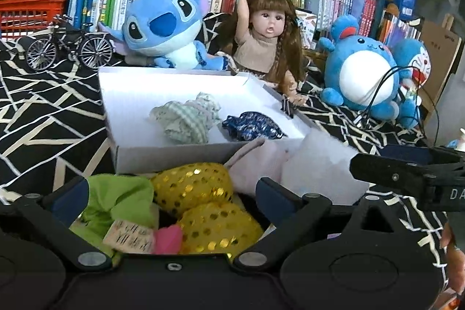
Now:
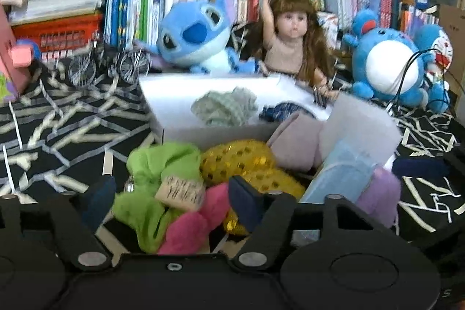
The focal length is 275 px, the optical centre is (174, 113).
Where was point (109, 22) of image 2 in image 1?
[74, 1]
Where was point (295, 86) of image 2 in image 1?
[263, 89]
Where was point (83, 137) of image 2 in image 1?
[36, 140]
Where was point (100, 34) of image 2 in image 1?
[62, 16]
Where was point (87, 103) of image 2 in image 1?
[43, 96]
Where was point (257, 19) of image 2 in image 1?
[232, 12]
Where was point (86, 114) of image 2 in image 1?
[41, 110]
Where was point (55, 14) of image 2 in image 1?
out of view
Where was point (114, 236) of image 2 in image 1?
hidden
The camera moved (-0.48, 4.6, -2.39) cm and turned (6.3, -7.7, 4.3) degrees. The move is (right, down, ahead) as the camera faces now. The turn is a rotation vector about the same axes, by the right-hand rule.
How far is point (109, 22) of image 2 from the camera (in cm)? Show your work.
Same point in image 1: (74, 1)
Lens distortion: too large to triangulate
Estimated depth: about 57.1 cm
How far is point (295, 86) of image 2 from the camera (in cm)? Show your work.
Same point in image 1: (263, 89)
Lens distortion: too large to triangulate
Estimated depth: about 50.4 cm
